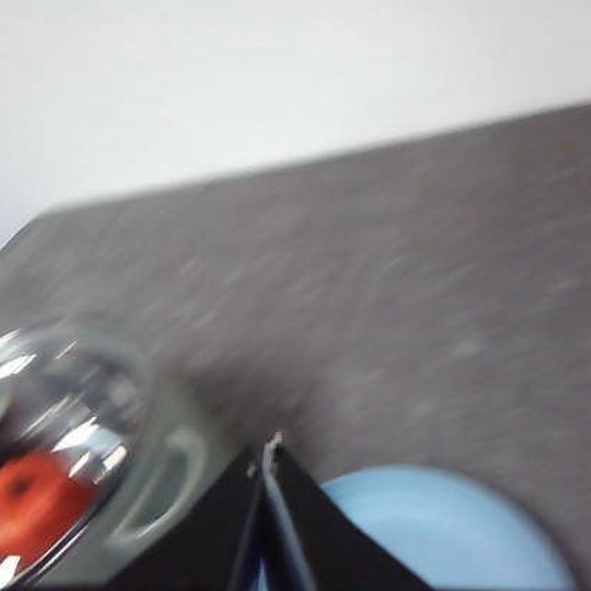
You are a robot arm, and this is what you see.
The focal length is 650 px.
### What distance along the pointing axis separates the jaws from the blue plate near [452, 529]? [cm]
20.5 cm

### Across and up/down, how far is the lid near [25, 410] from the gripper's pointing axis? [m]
left by 0.183 m / down by 0.164 m

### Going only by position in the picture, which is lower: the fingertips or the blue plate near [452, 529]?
the blue plate near [452, 529]

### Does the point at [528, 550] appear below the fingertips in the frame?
yes

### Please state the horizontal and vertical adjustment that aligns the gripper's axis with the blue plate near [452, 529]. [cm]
right by 11.3 cm / down by 17.6 cm

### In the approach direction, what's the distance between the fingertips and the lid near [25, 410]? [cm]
33.4 cm

